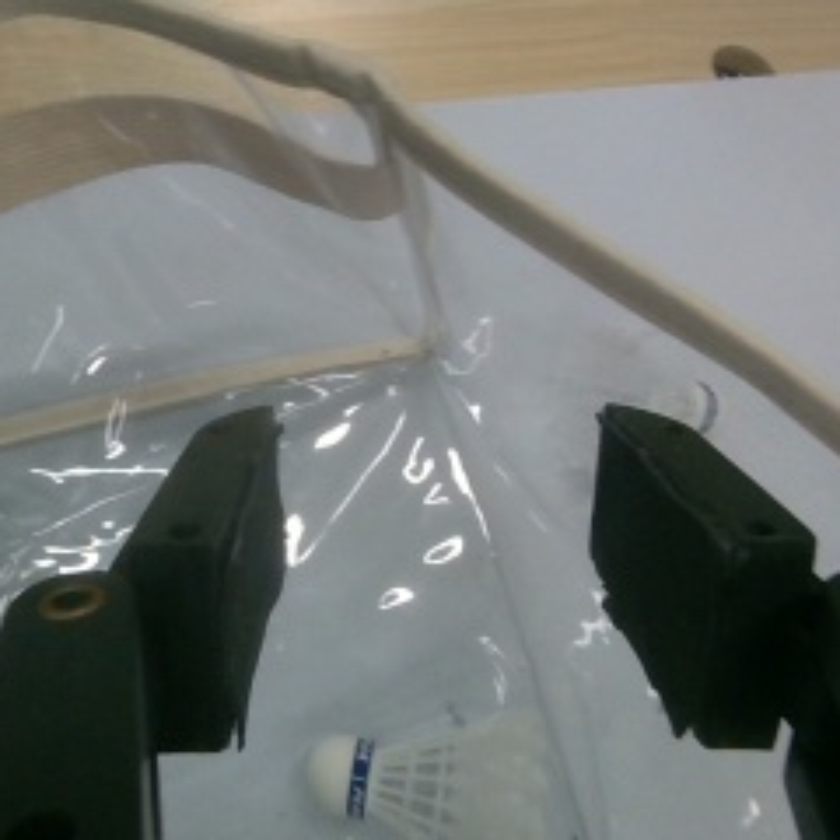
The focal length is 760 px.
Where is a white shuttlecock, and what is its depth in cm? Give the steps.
Location: (453, 785)
Opposite edges: (309, 777), (547, 777)
Span in pixels = 547 − 309 = 238 px
True span ≈ 9.2 cm
Depth = focal length × true span ÷ span in pixels = 760 × 9.2 ÷ 238 = 29.4 cm
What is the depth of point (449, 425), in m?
0.335
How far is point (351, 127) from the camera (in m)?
0.378
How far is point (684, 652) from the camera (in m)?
0.077
